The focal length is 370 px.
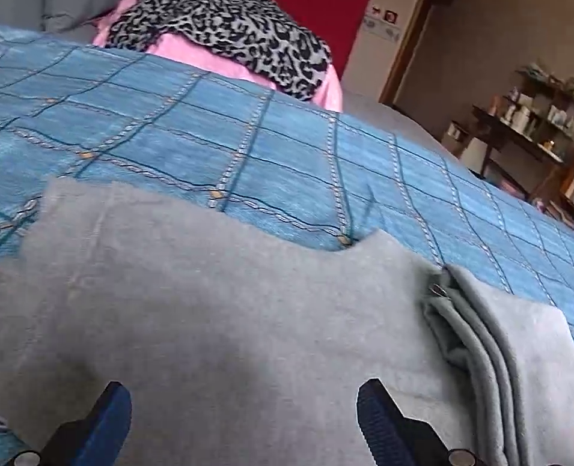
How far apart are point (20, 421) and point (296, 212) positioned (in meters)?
0.308

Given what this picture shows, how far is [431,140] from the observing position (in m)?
2.367

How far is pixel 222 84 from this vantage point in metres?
0.647

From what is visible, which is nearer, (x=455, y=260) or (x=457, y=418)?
(x=457, y=418)

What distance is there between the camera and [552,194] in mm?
2349

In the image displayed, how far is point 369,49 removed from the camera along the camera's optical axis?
11.806 ft

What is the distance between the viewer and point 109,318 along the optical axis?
154 millimetres

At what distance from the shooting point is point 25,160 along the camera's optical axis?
10.77 inches

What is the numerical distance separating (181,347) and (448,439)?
167 mm

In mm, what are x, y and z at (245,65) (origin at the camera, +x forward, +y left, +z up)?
(985, 106, 486)

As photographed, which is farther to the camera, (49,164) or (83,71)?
(83,71)

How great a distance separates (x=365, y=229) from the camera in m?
0.404

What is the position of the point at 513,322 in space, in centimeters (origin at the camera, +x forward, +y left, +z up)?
(28.0, -20.5, -7.0)

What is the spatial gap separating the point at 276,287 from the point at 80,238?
0.123 meters

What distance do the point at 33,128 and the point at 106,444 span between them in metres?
0.375

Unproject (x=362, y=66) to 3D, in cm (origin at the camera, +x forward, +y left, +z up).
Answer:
(368.1, -83.8, 180.9)

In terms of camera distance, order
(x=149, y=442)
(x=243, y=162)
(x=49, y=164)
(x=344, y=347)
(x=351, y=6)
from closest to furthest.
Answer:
(x=149, y=442) → (x=344, y=347) → (x=49, y=164) → (x=243, y=162) → (x=351, y=6)

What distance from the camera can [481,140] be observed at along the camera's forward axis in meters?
3.385

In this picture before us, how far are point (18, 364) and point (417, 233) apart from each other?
44.3 centimetres

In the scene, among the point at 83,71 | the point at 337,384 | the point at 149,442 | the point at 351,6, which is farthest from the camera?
the point at 351,6

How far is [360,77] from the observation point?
3737 mm

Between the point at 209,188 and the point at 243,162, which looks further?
the point at 243,162

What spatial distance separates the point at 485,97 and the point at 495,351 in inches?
162.98
